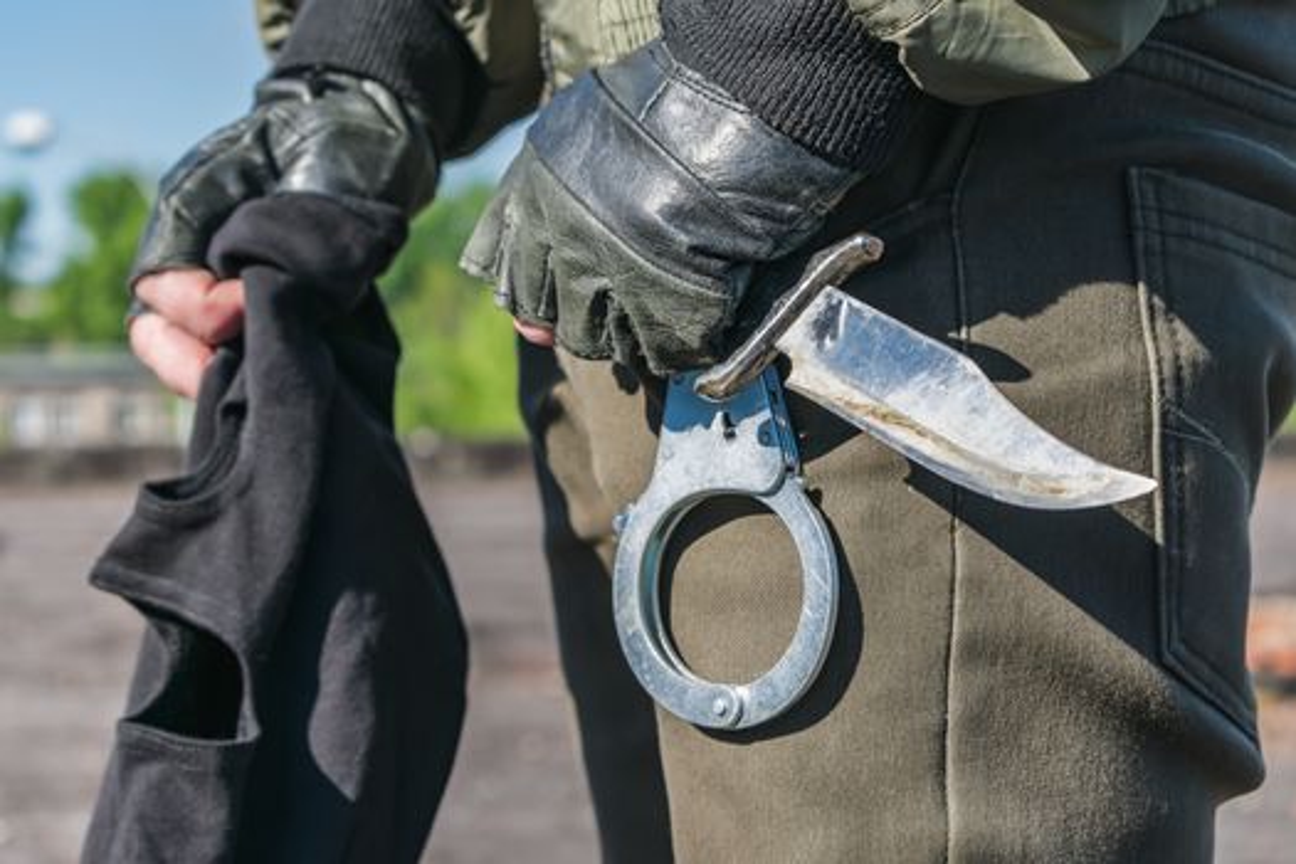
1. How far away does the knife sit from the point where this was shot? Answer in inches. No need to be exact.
Approx. 45 inches
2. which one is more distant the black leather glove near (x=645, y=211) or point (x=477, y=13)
Point (x=477, y=13)
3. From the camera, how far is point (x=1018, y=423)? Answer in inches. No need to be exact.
Approx. 45 inches
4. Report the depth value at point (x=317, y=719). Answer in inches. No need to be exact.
Approx. 53 inches
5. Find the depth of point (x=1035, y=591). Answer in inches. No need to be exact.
Approx. 45 inches
